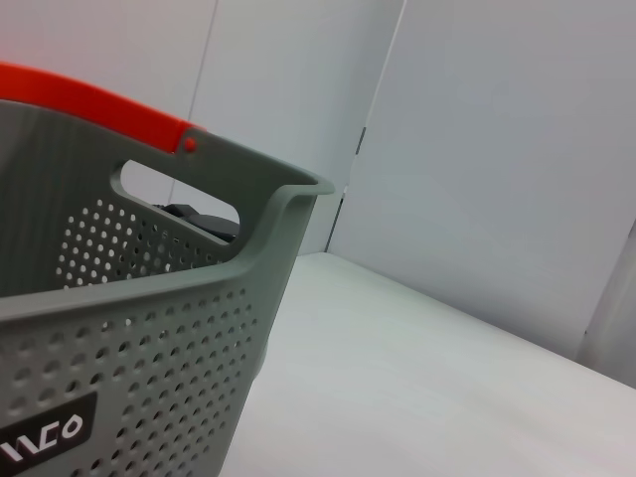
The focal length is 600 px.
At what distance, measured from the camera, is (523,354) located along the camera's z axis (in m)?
0.776

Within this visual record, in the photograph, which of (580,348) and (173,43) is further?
(580,348)

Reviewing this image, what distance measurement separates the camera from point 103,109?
419mm

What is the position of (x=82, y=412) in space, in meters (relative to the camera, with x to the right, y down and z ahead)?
(-0.081, 0.060, 0.216)

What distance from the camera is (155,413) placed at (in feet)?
0.848

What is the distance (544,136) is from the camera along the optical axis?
32.75 inches

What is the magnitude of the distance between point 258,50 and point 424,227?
0.396 m

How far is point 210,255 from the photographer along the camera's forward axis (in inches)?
15.42

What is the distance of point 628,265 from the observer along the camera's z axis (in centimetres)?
81.7

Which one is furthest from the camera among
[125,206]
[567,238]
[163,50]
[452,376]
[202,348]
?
[567,238]

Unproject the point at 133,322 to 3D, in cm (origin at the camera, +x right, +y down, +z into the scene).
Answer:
(-6.4, 2.9, 22.1)

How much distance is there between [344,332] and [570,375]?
30.6cm

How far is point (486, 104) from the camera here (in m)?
0.854

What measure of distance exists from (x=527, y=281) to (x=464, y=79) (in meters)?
0.300

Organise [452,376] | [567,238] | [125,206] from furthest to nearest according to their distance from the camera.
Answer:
[567,238] → [452,376] → [125,206]

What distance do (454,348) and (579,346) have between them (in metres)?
0.244

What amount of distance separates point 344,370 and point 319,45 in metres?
0.398

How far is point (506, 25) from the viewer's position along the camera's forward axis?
2.722ft

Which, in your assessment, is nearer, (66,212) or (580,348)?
(66,212)

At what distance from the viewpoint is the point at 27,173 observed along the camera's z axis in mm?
424

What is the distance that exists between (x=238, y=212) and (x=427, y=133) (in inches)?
22.64

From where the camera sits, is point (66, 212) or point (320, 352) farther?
point (320, 352)

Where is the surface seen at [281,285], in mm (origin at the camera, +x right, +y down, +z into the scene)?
(-16, 23, 321)
